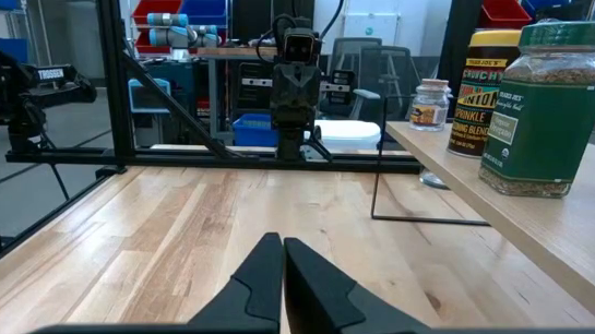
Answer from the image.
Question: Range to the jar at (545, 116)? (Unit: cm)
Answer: The jar at (545, 116) sits about 21.6 cm away.

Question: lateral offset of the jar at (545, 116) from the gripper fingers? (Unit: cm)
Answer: It's 17.2 cm right.

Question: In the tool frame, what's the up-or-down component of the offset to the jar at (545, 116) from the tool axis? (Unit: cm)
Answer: 2.3 cm up in the wrist view.

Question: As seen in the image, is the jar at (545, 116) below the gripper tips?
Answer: No.

